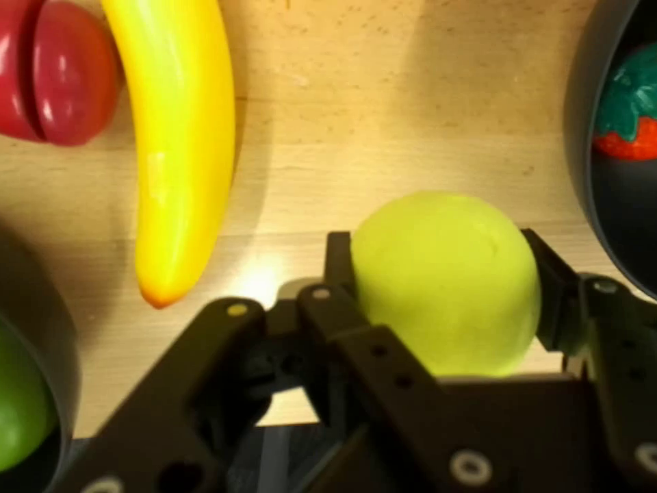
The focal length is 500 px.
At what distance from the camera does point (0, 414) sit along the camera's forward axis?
9.09 inches

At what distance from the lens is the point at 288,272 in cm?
27.1

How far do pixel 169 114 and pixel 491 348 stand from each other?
145 millimetres

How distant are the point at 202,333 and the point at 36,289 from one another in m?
0.14

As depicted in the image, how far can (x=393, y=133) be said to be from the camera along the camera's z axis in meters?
0.24

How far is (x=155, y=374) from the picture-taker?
0.10 m

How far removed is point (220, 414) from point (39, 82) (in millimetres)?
147

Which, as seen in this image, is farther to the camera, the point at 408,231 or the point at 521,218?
the point at 521,218

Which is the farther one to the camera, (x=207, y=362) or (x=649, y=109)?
(x=649, y=109)

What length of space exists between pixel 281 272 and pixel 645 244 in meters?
0.18

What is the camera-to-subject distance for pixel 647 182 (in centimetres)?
24.7

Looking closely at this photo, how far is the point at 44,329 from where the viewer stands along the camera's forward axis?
0.676ft

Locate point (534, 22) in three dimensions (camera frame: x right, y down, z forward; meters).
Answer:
(0.091, -0.099, 0.217)

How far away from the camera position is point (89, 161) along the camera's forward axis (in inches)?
9.56

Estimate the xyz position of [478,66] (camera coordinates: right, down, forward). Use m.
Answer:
(0.068, -0.081, 0.223)

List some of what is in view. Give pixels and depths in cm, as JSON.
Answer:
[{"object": "yellow-green round fruit", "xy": [447, 294], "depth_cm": 13.2}]

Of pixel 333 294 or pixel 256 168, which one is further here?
pixel 256 168

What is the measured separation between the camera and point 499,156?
0.792 feet
